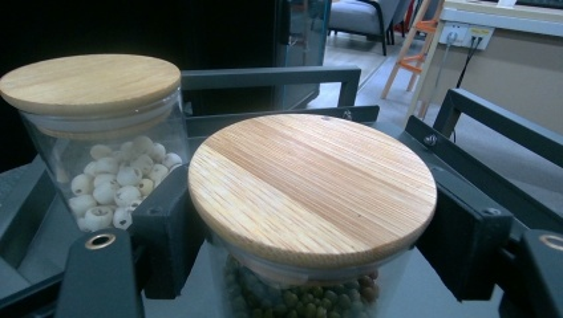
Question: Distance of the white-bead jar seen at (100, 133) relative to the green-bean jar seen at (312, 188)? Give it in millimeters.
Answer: ~88 millimeters

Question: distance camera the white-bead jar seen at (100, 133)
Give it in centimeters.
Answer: ~11.0 centimeters

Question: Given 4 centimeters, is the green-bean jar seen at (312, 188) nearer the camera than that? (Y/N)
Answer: N

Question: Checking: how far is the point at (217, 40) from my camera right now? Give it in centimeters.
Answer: ~124.5 centimeters

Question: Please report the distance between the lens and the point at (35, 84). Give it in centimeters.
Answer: ~11.5 centimeters

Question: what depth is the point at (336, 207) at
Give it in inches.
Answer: ~2.6 inches

